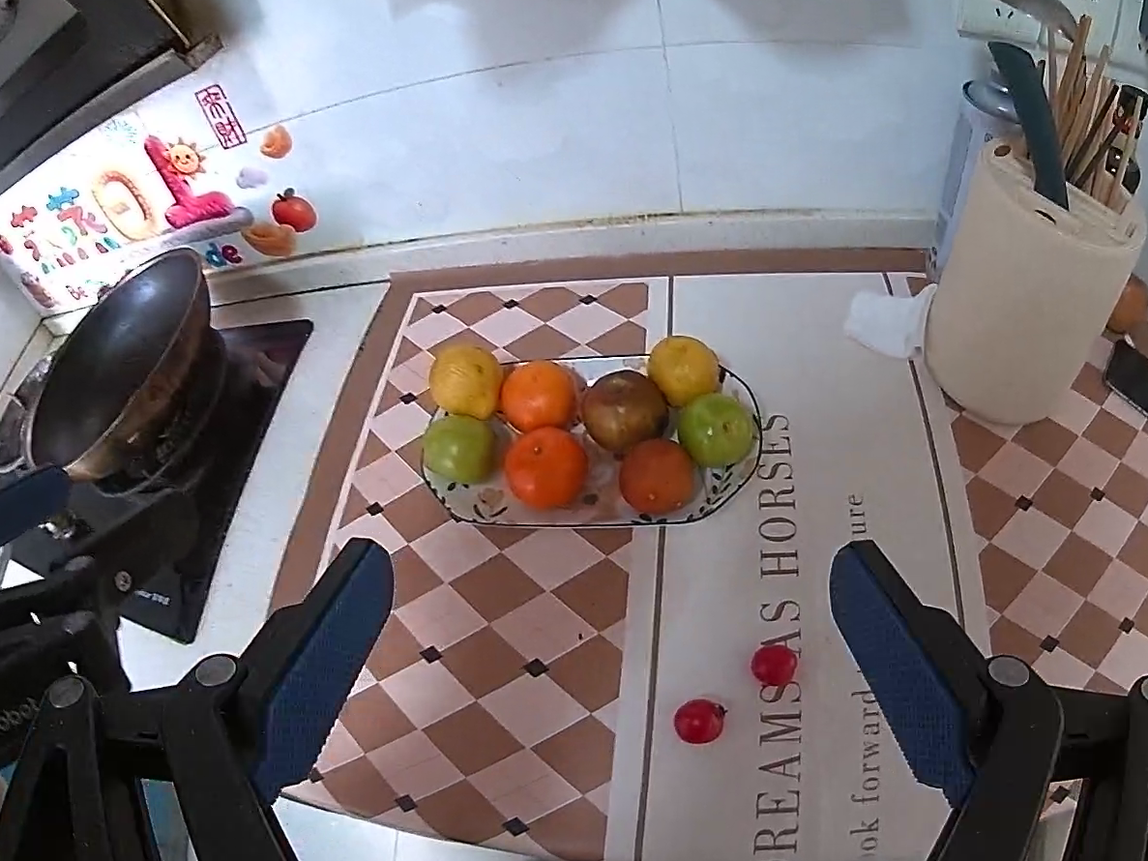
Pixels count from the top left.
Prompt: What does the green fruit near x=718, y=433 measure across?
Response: 5.1 cm

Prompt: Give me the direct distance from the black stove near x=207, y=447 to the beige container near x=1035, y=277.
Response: 78.3 cm

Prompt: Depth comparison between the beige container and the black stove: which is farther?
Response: the black stove

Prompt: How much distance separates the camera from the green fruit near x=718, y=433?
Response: 42.2 cm

